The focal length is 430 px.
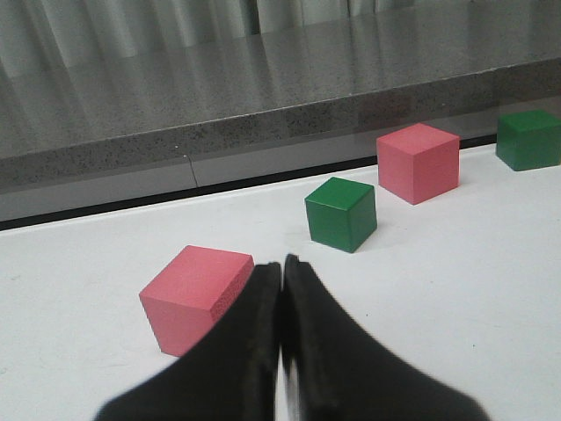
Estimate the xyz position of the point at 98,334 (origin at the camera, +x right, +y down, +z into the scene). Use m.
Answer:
(-0.152, 0.104, 0.369)

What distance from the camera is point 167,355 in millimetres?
336

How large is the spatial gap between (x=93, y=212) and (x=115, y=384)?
0.30 meters

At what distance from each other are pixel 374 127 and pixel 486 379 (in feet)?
1.05

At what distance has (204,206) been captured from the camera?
531 mm

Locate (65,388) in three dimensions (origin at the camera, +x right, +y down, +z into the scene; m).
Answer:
(-0.158, 0.131, 0.326)

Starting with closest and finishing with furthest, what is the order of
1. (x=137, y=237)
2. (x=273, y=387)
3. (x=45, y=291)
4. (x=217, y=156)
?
(x=273, y=387), (x=45, y=291), (x=137, y=237), (x=217, y=156)

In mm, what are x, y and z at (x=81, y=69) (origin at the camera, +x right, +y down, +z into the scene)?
(-450, -318, 970)

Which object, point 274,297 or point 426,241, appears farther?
point 426,241

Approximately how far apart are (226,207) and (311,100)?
6.47 inches

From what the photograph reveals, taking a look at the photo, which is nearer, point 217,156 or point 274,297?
point 274,297

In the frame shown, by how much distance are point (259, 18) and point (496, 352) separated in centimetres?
96.9

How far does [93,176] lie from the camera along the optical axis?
538mm

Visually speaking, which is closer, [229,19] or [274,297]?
[274,297]

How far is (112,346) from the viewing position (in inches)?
13.96

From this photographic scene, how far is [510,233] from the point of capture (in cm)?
39.5

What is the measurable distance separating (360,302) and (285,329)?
9.99 inches

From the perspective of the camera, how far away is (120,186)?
0.55 metres

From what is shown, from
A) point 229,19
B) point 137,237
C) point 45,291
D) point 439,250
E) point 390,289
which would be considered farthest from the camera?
point 229,19

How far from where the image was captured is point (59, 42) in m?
1.06

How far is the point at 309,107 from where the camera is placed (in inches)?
19.77

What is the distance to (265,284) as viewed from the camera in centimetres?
10.9

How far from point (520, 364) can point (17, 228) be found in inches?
22.65
